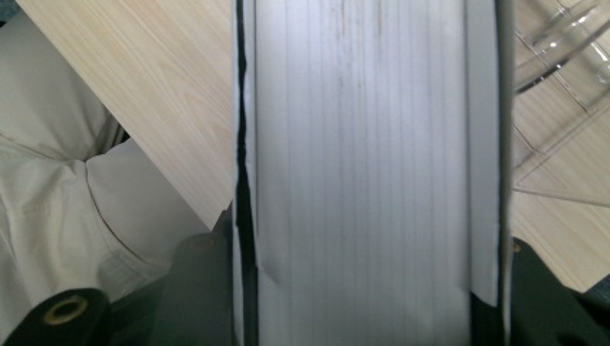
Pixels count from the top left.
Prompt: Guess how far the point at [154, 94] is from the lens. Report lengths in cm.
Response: Approximately 30.8 cm

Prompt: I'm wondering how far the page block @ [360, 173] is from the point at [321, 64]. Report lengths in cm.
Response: Approximately 2.3 cm

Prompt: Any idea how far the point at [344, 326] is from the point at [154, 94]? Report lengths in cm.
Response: Approximately 30.9 cm

